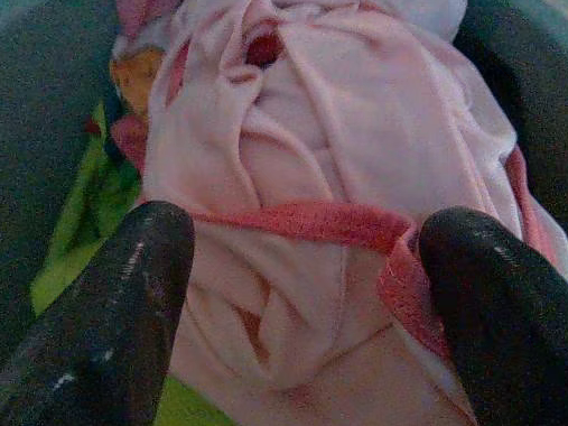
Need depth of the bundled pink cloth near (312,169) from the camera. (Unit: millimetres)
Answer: 117 mm.
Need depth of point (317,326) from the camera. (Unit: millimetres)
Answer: 101 mm.
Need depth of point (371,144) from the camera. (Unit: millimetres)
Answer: 117 mm.
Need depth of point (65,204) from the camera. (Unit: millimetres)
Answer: 284 mm.
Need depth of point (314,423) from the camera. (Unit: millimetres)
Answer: 102 mm.
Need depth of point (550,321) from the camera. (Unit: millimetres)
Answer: 63 mm.
